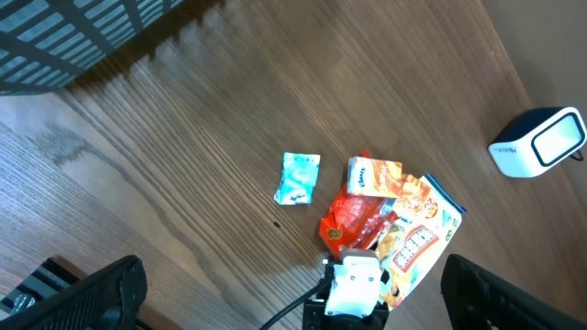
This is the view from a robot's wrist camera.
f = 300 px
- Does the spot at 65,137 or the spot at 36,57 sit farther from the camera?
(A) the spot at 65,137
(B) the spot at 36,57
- (A)
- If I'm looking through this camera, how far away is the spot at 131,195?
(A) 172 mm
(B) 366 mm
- (B)
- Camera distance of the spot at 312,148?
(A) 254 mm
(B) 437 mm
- (B)
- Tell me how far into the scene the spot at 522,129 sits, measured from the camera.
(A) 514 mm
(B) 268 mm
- (A)
